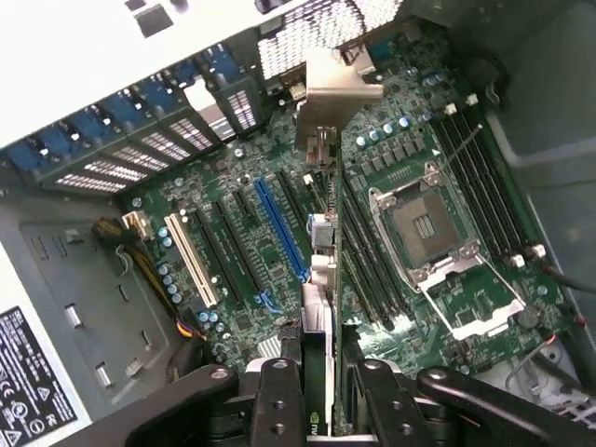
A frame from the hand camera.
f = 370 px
In the real scene, pixel x=456, y=222 and pixel x=521, y=236 are separated by 58 millimetres, point to point.
Pixel x=116, y=240 lies at roughly 261 millimetres from the camera.
Pixel x=548, y=332 appears at a camera distance of 319 millimetres.
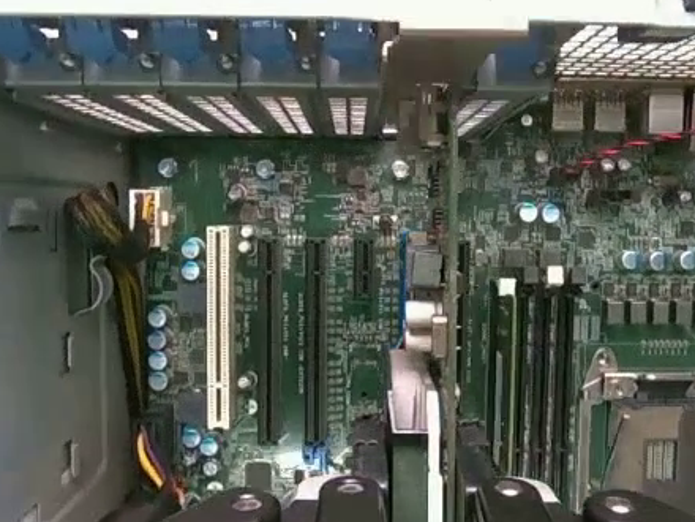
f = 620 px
In the real scene, pixel x=37, y=46 and pixel x=253, y=514 are separated by 124 millimetres, point to point.
Pixel x=253, y=514 lies at roughly 98 millimetres from the camera.
Pixel x=166, y=200 appears at a camera distance of 262 millimetres.
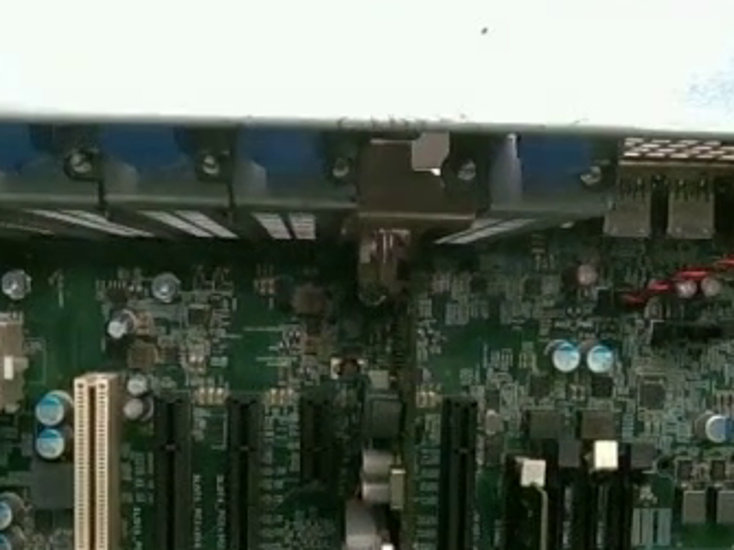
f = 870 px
In the real scene, pixel x=66, y=53 and pixel x=23, y=489 are separated by 179 millimetres, point to point.
Pixel x=535, y=402 lies at roughly 249 millimetres from the camera.
Pixel x=49, y=130 appears at a camera distance of 130 millimetres.
